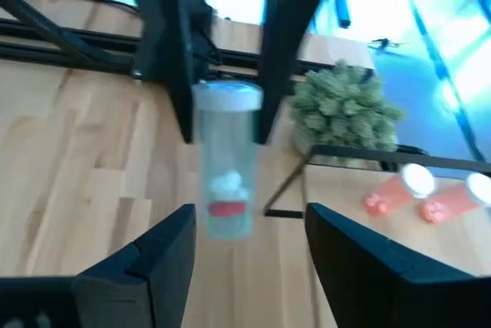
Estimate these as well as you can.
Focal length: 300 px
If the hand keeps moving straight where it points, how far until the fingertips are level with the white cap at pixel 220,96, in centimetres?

1.3 cm.

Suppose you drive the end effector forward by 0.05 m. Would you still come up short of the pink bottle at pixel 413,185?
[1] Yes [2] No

[1] Yes

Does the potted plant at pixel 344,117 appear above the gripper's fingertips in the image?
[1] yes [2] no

[1] yes

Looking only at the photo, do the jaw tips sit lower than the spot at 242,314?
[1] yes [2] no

[2] no

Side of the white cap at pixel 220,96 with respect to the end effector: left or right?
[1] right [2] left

[2] left

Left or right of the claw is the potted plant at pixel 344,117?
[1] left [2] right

[2] right

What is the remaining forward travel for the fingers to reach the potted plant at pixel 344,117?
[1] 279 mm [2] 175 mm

[1] 279 mm

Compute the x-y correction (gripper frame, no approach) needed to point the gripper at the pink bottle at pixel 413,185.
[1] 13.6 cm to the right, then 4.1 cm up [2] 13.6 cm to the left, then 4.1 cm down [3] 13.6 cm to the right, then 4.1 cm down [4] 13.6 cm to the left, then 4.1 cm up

[3] 13.6 cm to the right, then 4.1 cm down

